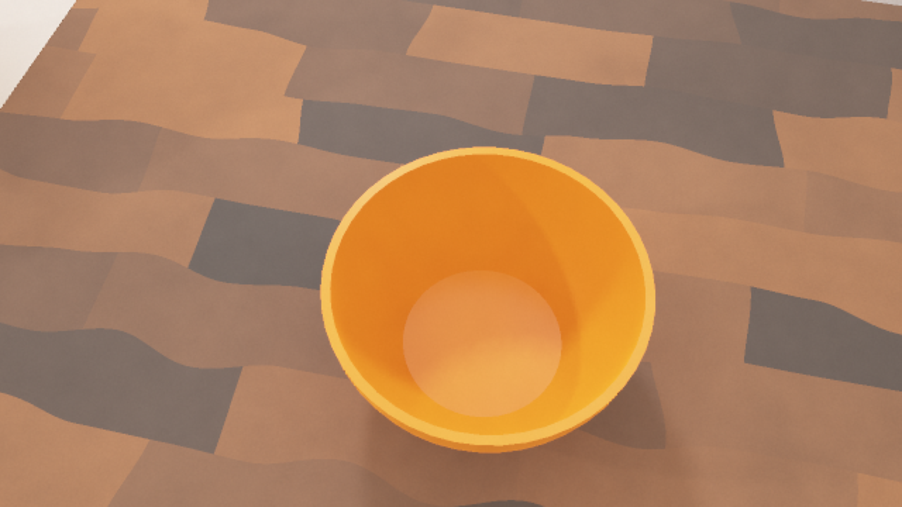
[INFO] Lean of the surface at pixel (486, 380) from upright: 90 degrees
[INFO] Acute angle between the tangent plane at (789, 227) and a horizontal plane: 0 degrees
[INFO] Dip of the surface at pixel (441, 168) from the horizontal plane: 85 degrees
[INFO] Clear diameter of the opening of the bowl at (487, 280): 10 cm
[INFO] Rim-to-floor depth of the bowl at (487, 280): 5 cm
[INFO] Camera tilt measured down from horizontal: 60 degrees
